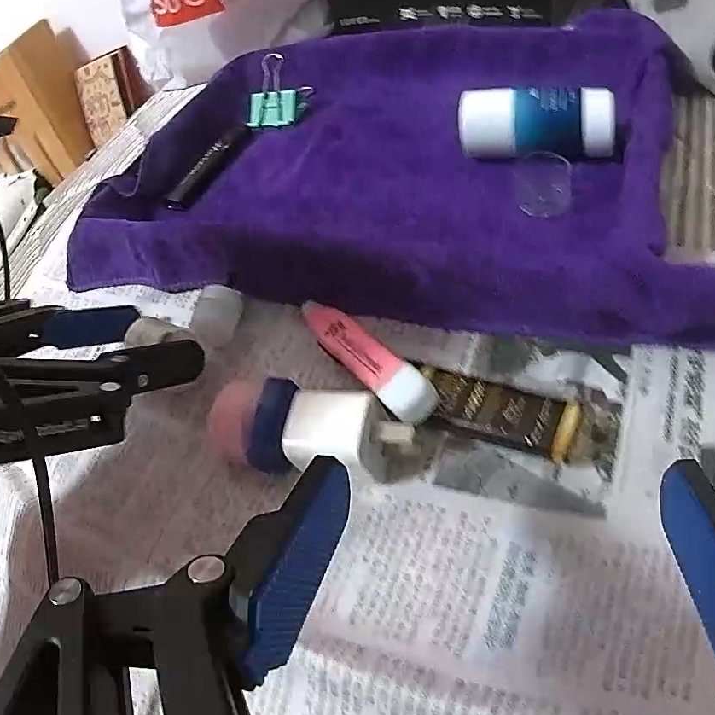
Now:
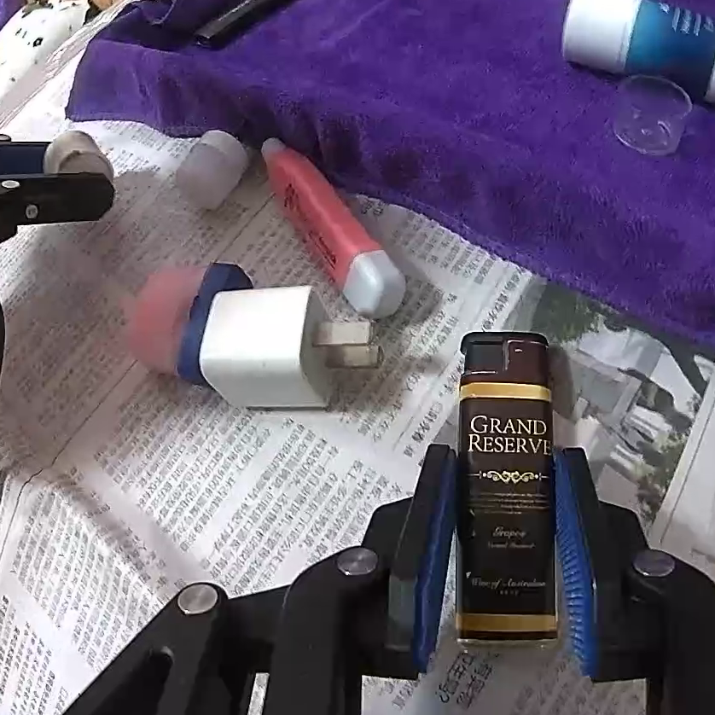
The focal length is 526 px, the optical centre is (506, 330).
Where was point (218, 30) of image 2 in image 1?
[184, 192]
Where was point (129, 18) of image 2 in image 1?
[103, 195]
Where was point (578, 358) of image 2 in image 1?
[528, 383]
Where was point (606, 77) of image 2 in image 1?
[504, 162]
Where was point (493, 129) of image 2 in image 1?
[427, 229]
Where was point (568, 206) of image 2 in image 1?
[488, 277]
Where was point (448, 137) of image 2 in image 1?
[393, 250]
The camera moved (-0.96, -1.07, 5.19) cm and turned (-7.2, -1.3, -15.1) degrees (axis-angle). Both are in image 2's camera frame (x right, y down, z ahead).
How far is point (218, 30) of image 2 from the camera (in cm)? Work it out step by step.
Same point in image 1: (184, 192)
Lens distortion: too large to triangulate
Depth by eye: about 21.8 cm
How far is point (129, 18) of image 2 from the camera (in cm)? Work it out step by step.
Same point in image 1: (103, 195)
Lens distortion: too large to triangulate
Depth by eye: about 19.7 cm
